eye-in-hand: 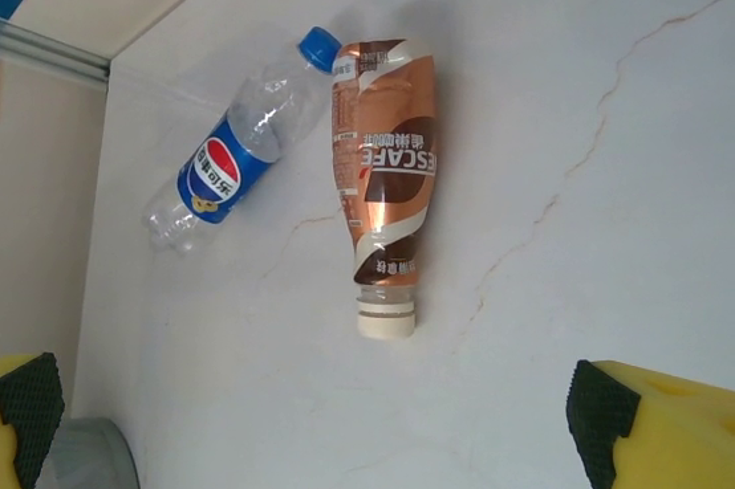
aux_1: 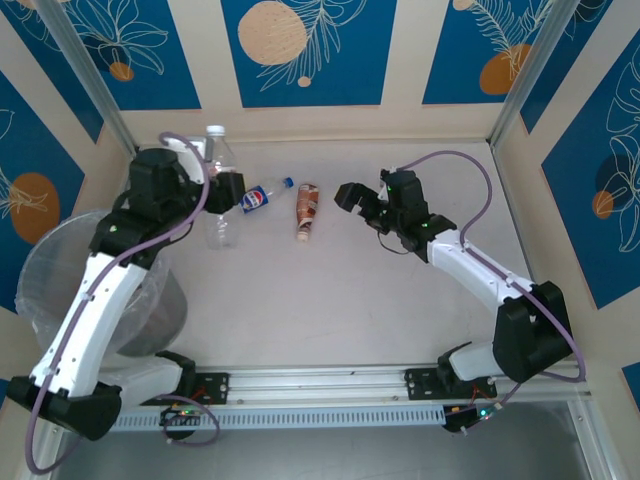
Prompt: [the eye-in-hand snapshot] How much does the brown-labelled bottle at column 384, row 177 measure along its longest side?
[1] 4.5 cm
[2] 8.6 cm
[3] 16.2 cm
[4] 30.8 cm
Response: 3

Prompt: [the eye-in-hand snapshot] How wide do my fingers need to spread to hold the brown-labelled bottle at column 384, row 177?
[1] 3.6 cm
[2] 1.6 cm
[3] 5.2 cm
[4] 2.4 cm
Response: 3

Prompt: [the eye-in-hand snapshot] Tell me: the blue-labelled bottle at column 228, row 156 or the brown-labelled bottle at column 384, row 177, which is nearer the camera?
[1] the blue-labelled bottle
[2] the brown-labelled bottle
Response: 2

